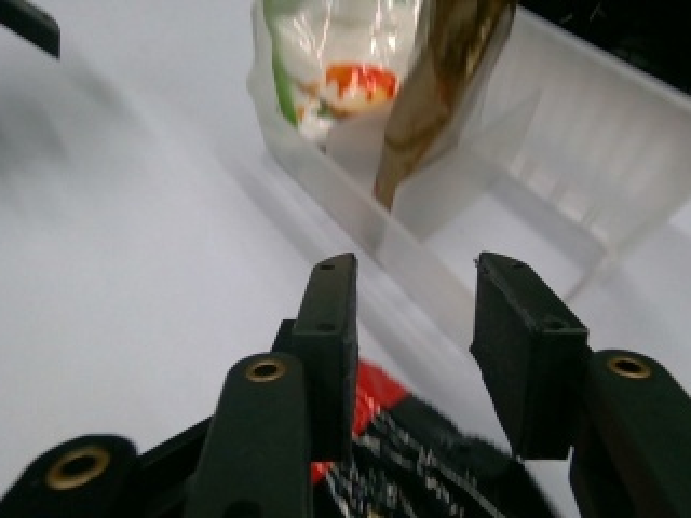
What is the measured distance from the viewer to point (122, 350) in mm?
233

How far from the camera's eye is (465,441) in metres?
0.188

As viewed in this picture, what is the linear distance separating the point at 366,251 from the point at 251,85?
12.2 centimetres

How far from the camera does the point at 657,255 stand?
0.897 feet

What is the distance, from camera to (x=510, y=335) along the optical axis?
0.263 feet

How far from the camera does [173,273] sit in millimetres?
261

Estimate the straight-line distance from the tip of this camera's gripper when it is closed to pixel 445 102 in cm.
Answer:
10.0

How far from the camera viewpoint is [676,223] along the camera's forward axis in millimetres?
290

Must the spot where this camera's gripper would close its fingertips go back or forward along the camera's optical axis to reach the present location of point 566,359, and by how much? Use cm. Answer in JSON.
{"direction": "back", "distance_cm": 4.0}

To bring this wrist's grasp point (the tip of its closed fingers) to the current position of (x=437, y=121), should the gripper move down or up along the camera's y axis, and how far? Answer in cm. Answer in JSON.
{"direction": "up", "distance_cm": 6.3}

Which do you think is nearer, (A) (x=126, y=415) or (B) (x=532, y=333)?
(B) (x=532, y=333)

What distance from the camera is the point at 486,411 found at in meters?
0.216

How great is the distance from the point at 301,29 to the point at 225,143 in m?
0.098

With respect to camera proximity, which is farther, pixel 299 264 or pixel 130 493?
pixel 299 264

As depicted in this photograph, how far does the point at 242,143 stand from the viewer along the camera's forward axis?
327 millimetres

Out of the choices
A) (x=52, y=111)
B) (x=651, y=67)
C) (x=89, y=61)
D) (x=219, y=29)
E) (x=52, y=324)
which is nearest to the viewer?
(x=52, y=324)

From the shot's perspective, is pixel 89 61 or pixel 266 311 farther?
pixel 89 61

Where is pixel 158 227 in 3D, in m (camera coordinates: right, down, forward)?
(-0.108, -0.018, 0.280)

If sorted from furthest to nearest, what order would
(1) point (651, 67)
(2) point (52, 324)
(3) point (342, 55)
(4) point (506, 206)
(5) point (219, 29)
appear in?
(1) point (651, 67) > (5) point (219, 29) > (4) point (506, 206) > (3) point (342, 55) > (2) point (52, 324)

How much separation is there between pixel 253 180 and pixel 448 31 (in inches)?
6.86

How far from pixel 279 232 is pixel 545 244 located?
160mm

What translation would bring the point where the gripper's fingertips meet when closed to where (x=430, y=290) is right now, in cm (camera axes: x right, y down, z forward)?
(2.5, 0.8, 11.2)

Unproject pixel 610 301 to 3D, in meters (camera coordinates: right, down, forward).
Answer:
(0.149, 0.024, 0.254)

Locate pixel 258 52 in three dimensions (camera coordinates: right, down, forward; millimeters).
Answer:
(-51, -122, 280)

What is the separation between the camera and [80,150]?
31.8 cm

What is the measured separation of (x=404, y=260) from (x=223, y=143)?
0.169 m

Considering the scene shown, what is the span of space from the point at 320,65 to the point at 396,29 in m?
0.048
